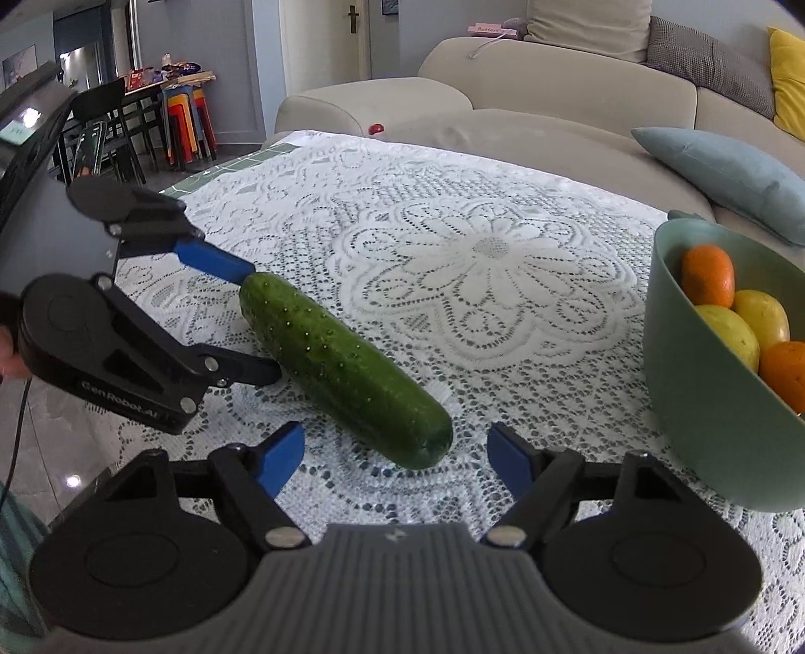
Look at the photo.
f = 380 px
Operator: Grasp planning: width of the cucumber at (339,369)? In centimetres, please.
Robot: My estimate is 4 centimetres.
